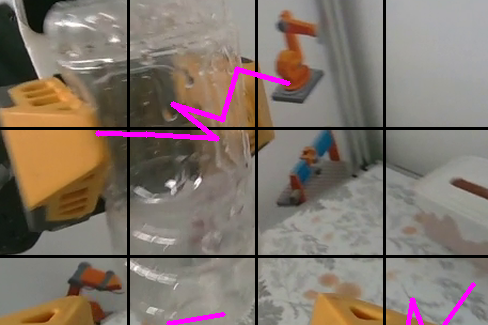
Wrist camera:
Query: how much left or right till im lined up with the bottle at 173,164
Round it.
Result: Left 0.01 metres
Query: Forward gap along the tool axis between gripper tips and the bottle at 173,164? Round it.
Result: 0.05 metres
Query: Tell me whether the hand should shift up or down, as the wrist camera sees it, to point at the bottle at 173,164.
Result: Up
